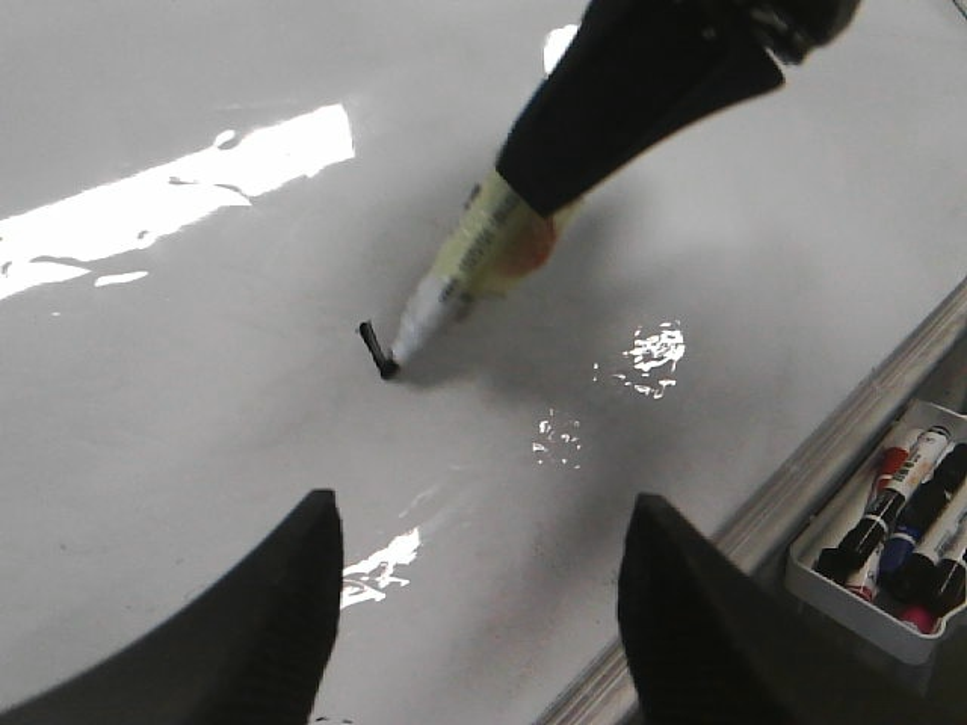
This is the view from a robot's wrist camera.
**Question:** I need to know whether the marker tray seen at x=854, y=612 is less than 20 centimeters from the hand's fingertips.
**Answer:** Nope

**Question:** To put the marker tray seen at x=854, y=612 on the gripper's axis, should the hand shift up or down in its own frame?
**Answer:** Down

